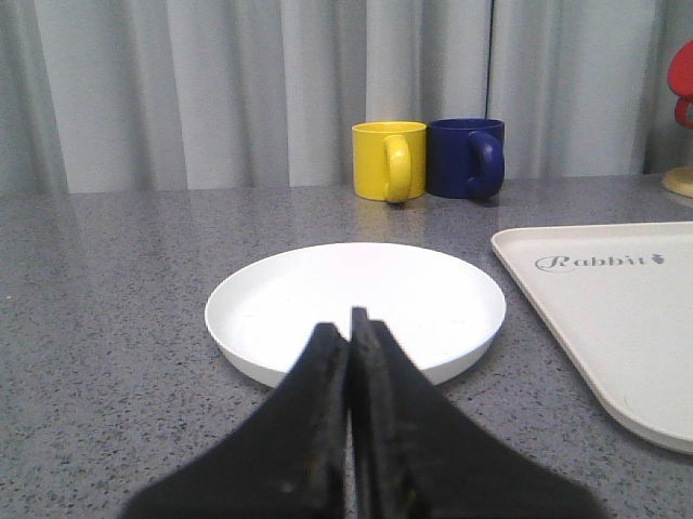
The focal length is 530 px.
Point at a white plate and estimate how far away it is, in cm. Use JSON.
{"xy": [357, 297], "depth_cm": 38.0}
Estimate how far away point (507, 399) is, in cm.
26.5
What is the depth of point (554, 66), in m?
0.660
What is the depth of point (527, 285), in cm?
35.5
